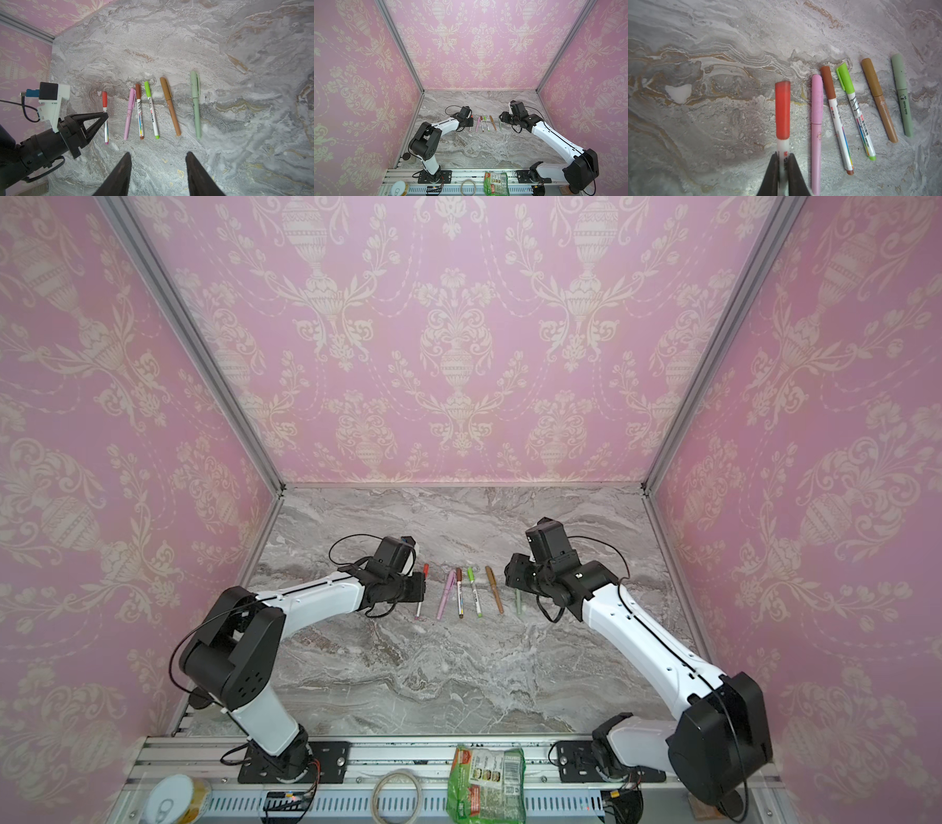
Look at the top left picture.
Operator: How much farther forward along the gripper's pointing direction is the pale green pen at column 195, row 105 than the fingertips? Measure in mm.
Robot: 142 mm
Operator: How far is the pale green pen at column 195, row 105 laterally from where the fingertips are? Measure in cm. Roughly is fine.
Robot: 8 cm to the right
